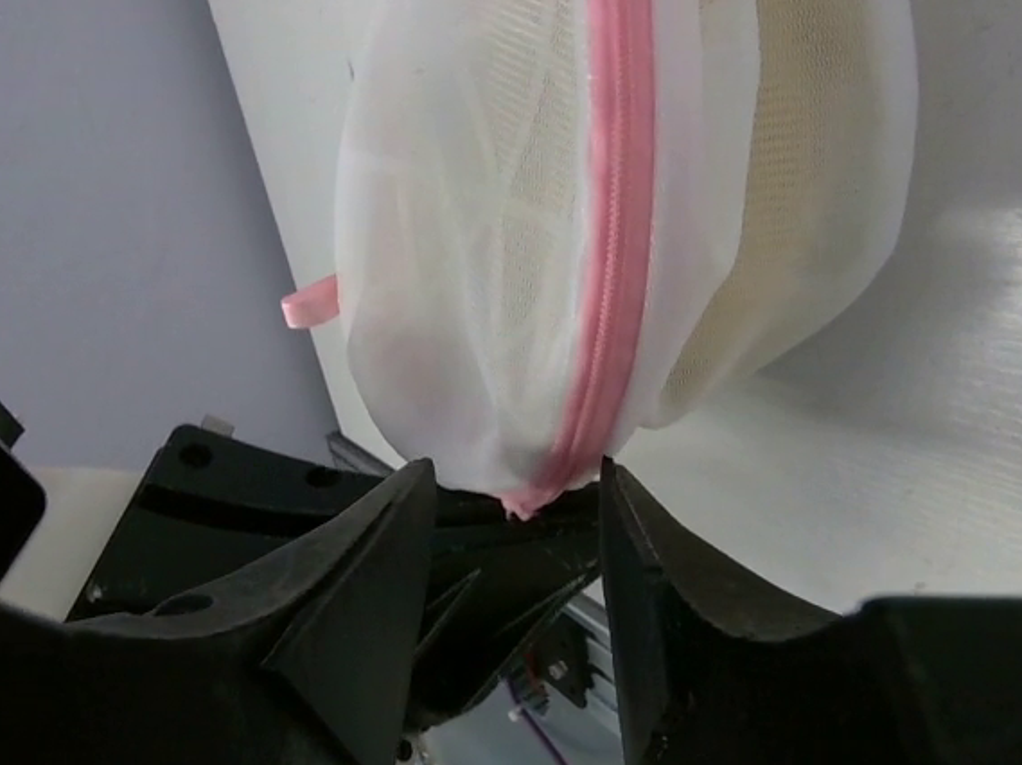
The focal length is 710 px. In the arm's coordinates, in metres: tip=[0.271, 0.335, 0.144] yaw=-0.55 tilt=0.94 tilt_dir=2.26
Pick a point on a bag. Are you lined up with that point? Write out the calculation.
Bag: at (519, 99)
Going straight down, the gripper lands at: (859, 304)
Offset right in the picture ~ -0.041 m
Offset up in the picture ~ 0.064 m
Picture right, in the arm's axes = (cos(yaw), sin(yaw)) = (cos(-0.55), sin(-0.55)) = (0.853, -0.523)
Picture up, in the arm's axes = (-sin(yaw), cos(yaw)) = (0.523, 0.853)
Move = offset right * picture right + offset up * picture up = -0.041 * (0.853, -0.523) + 0.064 * (0.523, 0.853) = (-0.002, 0.076) m
Goal = tip + move = (0.271, 0.335) + (-0.002, 0.076) = (0.269, 0.411) m
Length of the move = sqrt((-0.002)**2 + 0.076**2) = 0.076 m
Lined up (within 0.02 m)? 0.076 >= 0.02, so no
